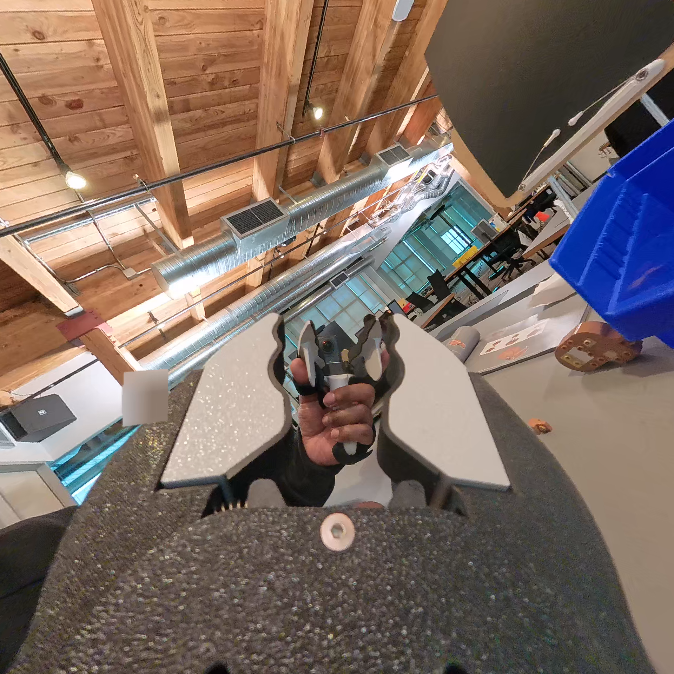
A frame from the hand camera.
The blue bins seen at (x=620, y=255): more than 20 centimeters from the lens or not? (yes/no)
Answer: yes
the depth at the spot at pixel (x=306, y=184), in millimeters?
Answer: 4579 millimeters
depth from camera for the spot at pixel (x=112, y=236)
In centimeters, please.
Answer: 288.1 centimeters
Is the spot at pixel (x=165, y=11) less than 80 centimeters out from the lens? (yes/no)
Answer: no
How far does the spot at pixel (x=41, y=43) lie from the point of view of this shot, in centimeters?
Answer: 162.2 centimeters
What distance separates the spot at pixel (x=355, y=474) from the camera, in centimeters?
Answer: 45.3 centimeters
